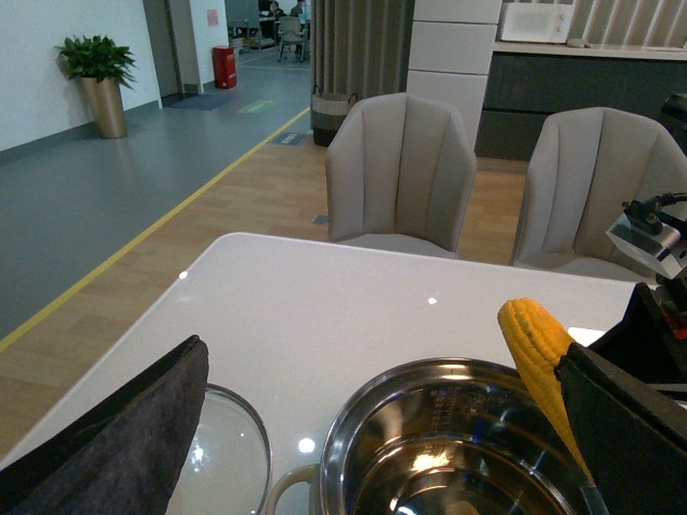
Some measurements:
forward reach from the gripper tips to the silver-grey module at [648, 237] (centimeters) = 14.0
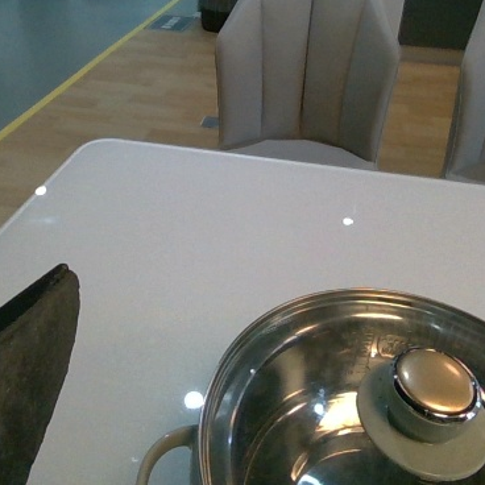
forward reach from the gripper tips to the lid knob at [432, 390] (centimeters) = 9.6
